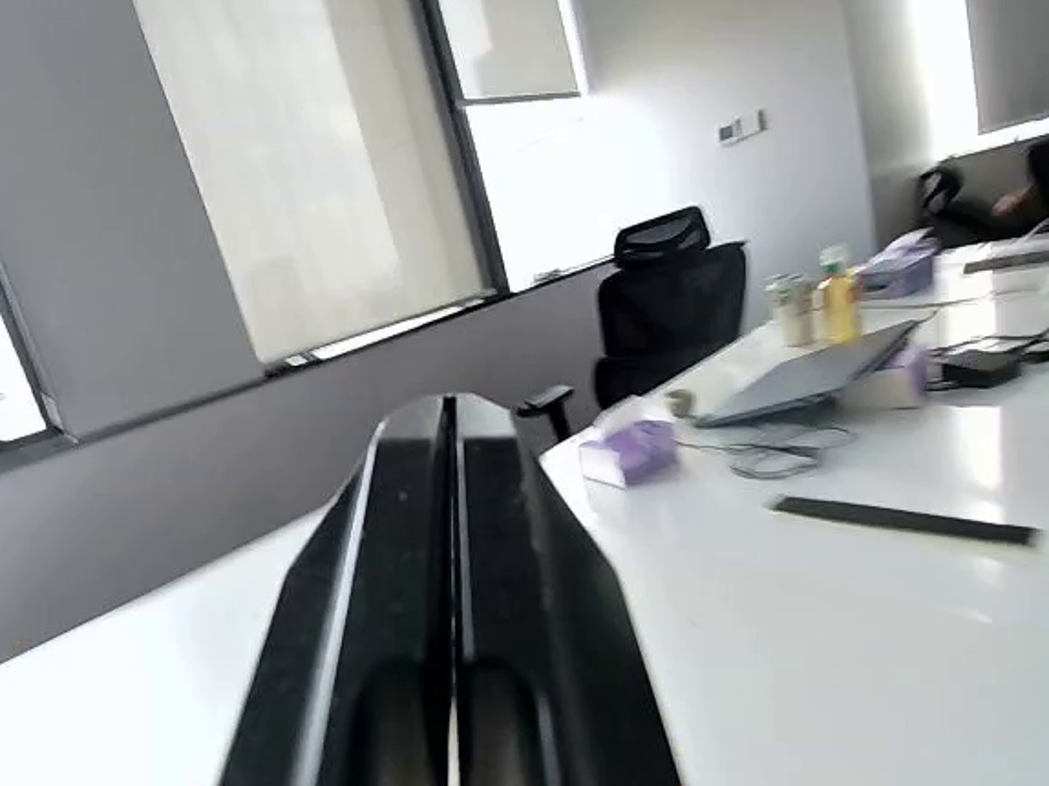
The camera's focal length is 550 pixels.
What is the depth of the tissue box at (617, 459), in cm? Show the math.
Actual size ~ 14.2 cm
Endpoints: (583, 474), (673, 437)
Size in the image = sqrt((673 - 583)**2 + (474 - 437)**2) = 97 px
Depth = focal length * actual size / size in the image = 550 * 14.2 / 97 = 80.5 cm
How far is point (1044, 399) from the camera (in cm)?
68.5
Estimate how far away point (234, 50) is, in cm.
160.4
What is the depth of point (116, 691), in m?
0.628
